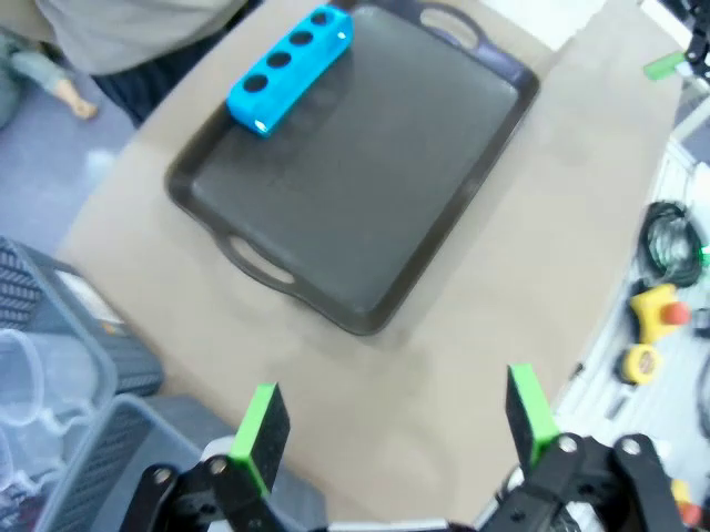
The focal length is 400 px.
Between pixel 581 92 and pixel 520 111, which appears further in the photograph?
pixel 581 92

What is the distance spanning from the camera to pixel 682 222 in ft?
1.832

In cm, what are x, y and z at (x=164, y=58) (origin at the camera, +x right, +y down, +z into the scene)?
(-29.7, -33.1, 51.1)

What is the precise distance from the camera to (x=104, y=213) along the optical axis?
1.386 ft

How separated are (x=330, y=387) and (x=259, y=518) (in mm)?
335

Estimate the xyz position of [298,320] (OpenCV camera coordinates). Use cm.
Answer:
(-6.1, 5.1, 41.3)

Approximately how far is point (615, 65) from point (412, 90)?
1.146 ft

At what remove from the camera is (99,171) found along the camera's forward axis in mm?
1376

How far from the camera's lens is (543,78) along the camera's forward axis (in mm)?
463

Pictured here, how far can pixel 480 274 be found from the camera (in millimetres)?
425

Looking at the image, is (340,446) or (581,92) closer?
(340,446)

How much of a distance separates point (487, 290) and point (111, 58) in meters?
0.597

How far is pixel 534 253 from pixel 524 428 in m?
0.366

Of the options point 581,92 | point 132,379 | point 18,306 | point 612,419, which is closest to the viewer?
point 132,379

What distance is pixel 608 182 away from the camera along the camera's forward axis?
44.7 cm

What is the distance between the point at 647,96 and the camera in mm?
470

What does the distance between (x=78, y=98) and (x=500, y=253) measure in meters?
1.829

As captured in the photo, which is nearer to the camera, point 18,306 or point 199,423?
point 199,423

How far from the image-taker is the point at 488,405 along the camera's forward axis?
1.333 feet

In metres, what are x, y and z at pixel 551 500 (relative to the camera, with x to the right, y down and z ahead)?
(0.042, 0.049, 0.070)

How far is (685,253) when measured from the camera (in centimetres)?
56.0

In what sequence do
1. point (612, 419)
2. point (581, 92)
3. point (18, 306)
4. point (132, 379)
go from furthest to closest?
point (612, 419) > point (581, 92) > point (18, 306) > point (132, 379)

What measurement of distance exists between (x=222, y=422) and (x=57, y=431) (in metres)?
0.177
